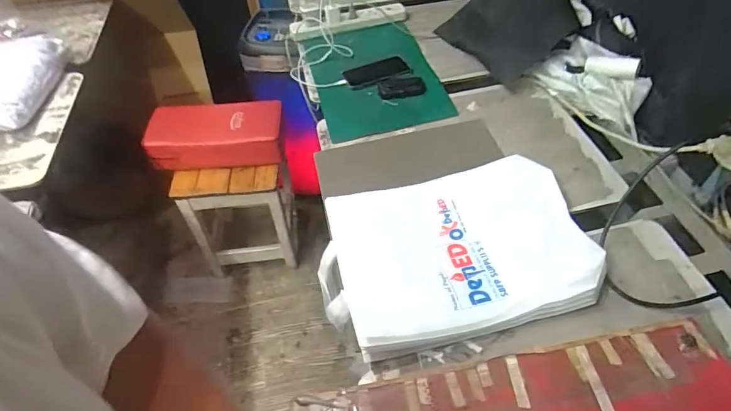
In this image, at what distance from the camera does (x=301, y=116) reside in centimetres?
145.6

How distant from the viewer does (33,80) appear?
3.391ft

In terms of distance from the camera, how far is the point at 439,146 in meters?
0.990

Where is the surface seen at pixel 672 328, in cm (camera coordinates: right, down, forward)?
(34.5, 13.8, 49.5)

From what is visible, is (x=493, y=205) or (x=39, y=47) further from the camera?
(x=39, y=47)

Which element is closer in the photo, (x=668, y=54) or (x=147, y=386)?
(x=147, y=386)

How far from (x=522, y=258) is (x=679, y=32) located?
56.9cm

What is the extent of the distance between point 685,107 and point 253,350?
134.0 cm

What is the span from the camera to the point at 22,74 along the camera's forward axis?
104.3 cm

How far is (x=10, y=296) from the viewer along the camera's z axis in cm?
23.9

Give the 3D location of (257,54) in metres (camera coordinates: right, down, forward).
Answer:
(-0.337, -0.468, 1.373)

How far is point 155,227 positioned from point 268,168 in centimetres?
63.2

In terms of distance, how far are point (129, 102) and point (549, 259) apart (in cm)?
160.4

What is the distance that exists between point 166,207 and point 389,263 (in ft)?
4.176

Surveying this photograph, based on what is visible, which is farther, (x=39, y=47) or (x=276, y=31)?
(x=276, y=31)

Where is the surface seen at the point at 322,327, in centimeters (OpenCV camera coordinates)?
(-14.4, 40.9, 147.6)

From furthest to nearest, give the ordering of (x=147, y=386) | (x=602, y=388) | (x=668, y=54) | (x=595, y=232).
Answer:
(x=668, y=54) → (x=595, y=232) → (x=602, y=388) → (x=147, y=386)

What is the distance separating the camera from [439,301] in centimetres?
69.0

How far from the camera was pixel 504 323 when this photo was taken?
0.665 metres

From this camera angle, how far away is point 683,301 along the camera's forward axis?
672 mm

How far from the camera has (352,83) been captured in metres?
1.089

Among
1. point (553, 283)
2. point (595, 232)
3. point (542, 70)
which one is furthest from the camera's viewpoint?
point (542, 70)

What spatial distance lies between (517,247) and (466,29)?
706 millimetres
